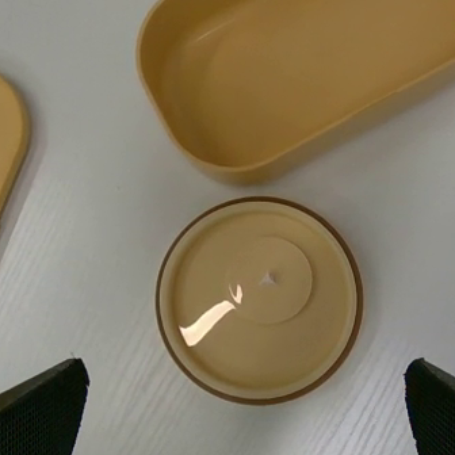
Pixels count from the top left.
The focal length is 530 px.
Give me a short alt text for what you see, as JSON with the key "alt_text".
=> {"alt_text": "Top-down view of a glossy round tan object and part of a mustard-yellow container on a pale wood-grain surface, with dark gripper tips at the lower corners."}
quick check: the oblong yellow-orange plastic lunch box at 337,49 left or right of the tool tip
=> right
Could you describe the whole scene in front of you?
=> I'm looking down at a pale grey surface with a faint wood grain. A round, shiny tan object with a brown rim sits near the middle, with an open mustard-yellow container above it and the edge of another yellow piece at the left. The dark tips of my gripper show at the bottom corners.
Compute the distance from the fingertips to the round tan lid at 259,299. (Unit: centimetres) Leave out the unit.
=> 13.6
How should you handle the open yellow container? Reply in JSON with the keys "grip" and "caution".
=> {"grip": "Pinch opposite long side walls evenly with moderate force", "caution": "Avoid squeezing hard enough to bend the walls, and keep clear of the round object beside it"}
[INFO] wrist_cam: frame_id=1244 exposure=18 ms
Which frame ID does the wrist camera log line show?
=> Frame 1244
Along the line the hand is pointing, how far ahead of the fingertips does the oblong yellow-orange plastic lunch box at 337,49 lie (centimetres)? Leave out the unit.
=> 21.5
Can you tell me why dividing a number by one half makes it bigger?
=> Dividing by one half counts how many halves fit into the number, so a positive number doubles.
